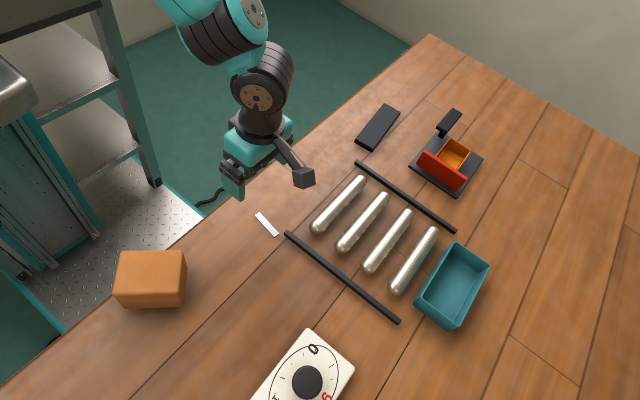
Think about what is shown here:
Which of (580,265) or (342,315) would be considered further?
(580,265)

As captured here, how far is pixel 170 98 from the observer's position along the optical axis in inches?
72.20

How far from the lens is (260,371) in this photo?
1.853 feet

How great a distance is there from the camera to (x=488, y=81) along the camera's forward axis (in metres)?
1.094

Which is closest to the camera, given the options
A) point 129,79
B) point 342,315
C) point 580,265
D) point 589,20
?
point 342,315

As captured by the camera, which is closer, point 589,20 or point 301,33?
point 589,20

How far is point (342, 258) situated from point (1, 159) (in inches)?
31.65

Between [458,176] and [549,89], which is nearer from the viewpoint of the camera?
[458,176]

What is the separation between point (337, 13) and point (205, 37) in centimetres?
242.5

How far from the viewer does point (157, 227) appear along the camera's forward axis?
1.307 meters

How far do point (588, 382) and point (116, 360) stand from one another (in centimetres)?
77.8

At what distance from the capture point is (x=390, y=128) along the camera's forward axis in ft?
2.981

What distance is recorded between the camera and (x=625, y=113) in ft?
6.478

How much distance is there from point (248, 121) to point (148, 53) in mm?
1851

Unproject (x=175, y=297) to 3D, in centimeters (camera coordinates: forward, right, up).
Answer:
(55.1, -21.5, -14.5)

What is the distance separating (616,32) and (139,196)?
7.488ft

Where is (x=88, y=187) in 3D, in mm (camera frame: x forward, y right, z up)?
(1342, -837, 45)

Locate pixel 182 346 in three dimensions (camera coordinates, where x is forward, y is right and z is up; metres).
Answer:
(0.564, -0.209, -0.223)

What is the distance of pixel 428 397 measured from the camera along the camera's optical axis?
588 mm

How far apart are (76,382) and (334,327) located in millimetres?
380

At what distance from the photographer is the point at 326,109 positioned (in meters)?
1.994

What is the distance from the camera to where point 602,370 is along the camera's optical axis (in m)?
0.667

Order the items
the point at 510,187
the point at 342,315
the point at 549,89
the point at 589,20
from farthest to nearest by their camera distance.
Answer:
the point at 549,89 > the point at 589,20 > the point at 510,187 > the point at 342,315
